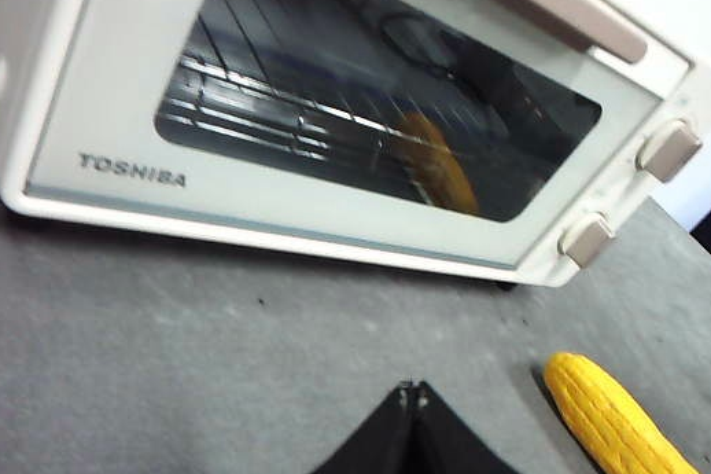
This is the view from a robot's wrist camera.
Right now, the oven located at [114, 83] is 16.9 cm from the gripper tips.
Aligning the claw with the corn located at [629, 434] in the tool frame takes 12.2 cm to the right and 13.7 cm down.
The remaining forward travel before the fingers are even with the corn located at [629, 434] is 19.6 cm.
